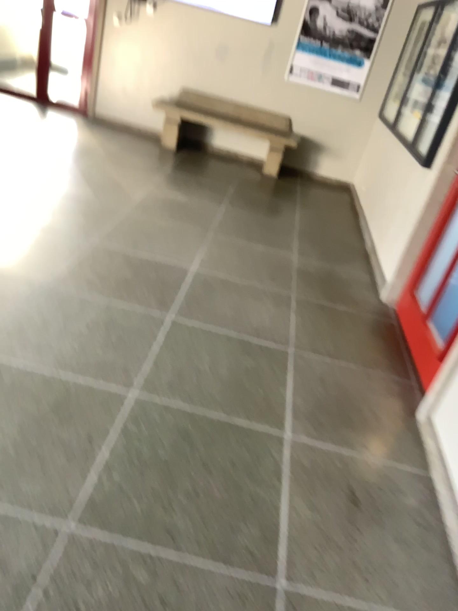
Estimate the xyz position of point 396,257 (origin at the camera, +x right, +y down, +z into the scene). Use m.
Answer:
(1.22, -0.34, 3.78)

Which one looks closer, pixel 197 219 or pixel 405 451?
pixel 405 451

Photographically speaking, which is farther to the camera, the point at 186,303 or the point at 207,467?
the point at 186,303

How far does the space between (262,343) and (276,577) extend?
1349 millimetres

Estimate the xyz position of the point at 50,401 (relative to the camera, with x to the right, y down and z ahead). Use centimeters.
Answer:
(-72, 39, 207)

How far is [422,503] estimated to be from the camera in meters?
2.05

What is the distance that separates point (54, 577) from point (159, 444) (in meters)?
0.62

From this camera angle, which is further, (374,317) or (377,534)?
(374,317)

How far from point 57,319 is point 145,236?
4.27ft

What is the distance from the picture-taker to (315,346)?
2.92 m

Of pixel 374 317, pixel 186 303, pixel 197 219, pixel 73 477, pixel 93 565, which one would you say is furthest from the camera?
pixel 197 219

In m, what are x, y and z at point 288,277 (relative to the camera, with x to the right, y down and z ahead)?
(0.42, -0.19, 3.67)

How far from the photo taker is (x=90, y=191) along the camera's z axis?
4297 millimetres

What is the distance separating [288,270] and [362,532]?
2.21 metres

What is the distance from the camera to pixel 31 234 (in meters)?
3.33

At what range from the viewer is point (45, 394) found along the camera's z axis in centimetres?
210

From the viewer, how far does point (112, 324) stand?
8.63 ft

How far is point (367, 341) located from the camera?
3.12m

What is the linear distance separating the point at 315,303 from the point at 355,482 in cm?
152

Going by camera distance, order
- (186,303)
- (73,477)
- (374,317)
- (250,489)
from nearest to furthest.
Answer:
(73,477) < (250,489) < (186,303) < (374,317)

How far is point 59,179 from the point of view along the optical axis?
4.39 metres

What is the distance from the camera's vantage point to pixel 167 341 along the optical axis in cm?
261

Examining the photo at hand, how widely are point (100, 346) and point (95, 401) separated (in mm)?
389
